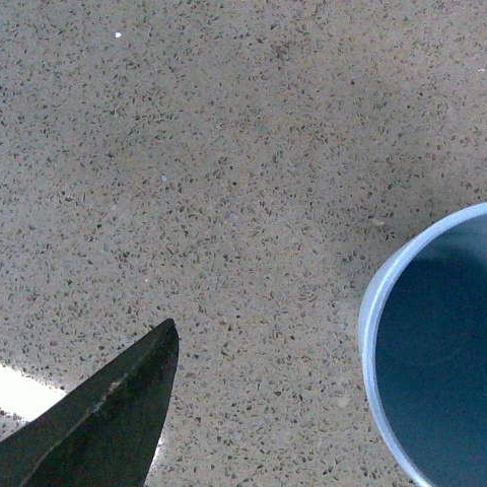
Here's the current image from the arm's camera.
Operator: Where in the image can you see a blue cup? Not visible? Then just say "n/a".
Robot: (435, 295)
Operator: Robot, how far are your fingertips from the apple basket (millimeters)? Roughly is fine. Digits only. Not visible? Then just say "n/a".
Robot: n/a
